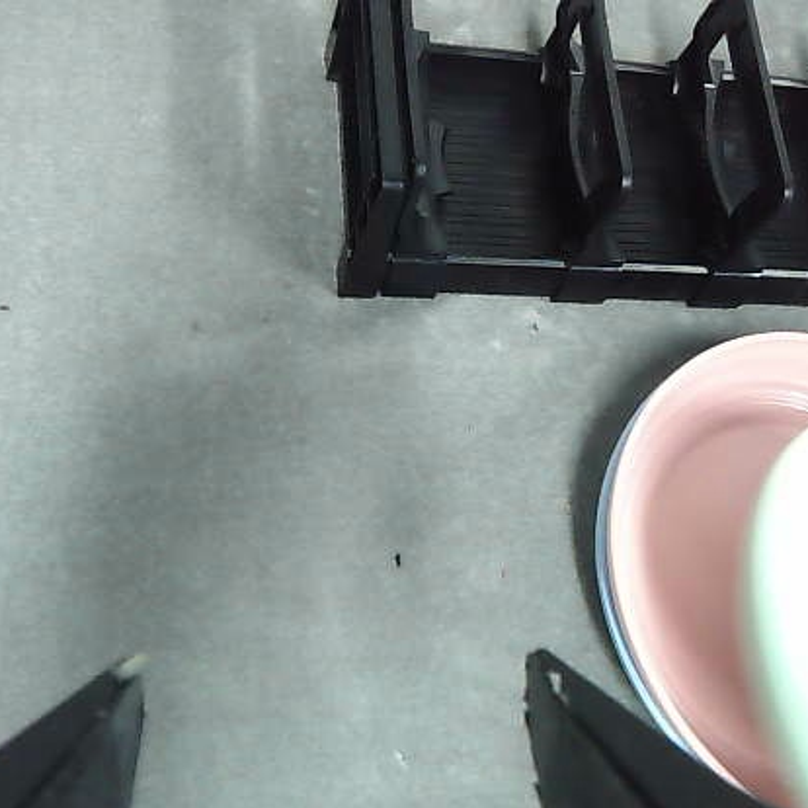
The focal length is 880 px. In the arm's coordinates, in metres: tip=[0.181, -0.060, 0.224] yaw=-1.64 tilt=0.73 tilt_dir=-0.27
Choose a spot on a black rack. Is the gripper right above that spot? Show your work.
Black rack: pixel (563, 170)
Going straight down, the gripper lands at: (238, 755)
Gap right in the picture ≈ 0.131 m
Gap up in the picture ≈ 0.243 m
Picture right, in the arm's axes = (cos(yaw), sin(yaw)) = (cos(-1.64), sin(-1.64)) = (-0.069, -0.998)
Picture up, in the arm's axes = (-sin(yaw), cos(yaw)) = (0.998, -0.069)
Move = gap right * picture right + gap up * picture up = 0.131 * (-0.069, -0.998) + 0.243 * (0.998, -0.069) = (0.233, -0.148) m
Target = tip + move = (0.181, -0.060) + (0.233, -0.148) = (0.414, -0.208) m
Distance to move = sqrt(0.233^2 + (-0.148)^2) = 0.276 m
Lined up (within 0.02 m)? 0.276 >= 0.02, so no
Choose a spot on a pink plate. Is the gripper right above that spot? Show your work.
Pink plate: pixel (705, 440)
Going straight down, the gripper lands at: (238, 755)
Gap right in the picture ≈ 0.193 m
Gap up in the picture ≈ 0.129 m
Picture right, in the arm's axes = (cos(yaw), sin(yaw)) = (cos(-1.64), sin(-1.64)) = (-0.069, -0.998)
Picture up, in the arm's axes = (-sin(yaw), cos(yaw)) = (0.998, -0.069)
Move = gap right * picture right + gap up * picture up = 0.193 * (-0.069, -0.998) + 0.129 * (0.998, -0.069) = (0.115, -0.202) m
Target = tip + move = (0.181, -0.060) + (0.115, -0.202) = (0.296, -0.262) m
Distance to move = sqrt(0.115^2 + (-0.202)^2) = 0.232 m
Lined up (within 0.02 m)? 0.232 >= 0.02, so no
